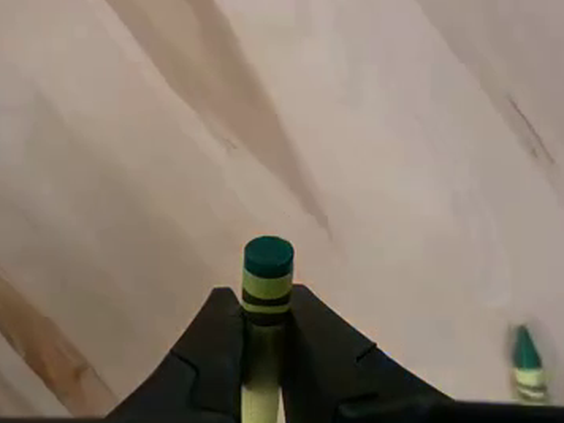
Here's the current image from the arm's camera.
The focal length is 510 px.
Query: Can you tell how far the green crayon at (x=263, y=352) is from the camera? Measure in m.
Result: Around 0.087 m.
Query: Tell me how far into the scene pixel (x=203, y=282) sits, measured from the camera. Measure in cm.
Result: Roughly 16.8 cm from the viewpoint.
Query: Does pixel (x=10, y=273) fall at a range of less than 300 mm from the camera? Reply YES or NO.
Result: YES
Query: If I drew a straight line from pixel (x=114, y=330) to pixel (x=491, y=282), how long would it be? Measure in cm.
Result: Just about 13.1 cm.
